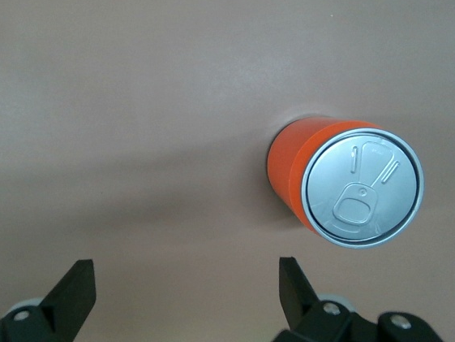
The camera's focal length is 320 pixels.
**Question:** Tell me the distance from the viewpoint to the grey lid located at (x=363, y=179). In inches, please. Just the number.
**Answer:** 16.3

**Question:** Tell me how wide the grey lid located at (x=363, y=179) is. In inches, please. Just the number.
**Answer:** 6.3

